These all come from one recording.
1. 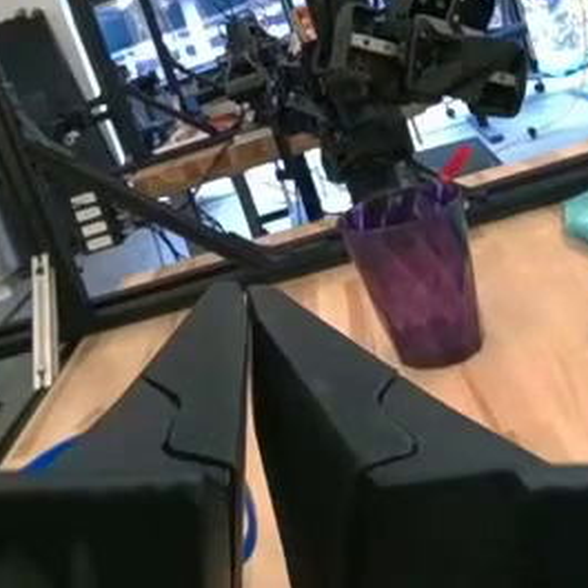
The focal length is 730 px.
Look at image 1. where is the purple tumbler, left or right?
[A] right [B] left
A
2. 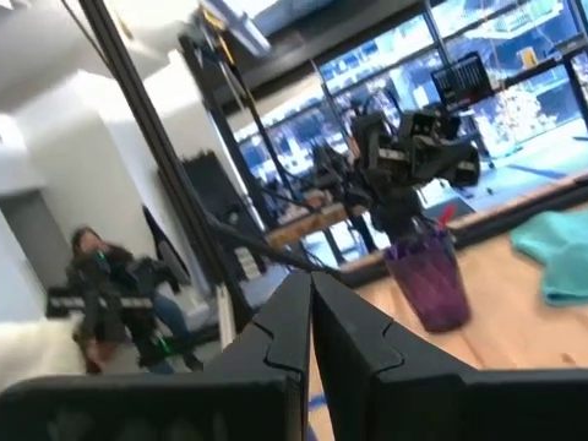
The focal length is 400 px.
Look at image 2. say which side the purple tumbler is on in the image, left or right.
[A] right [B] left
A
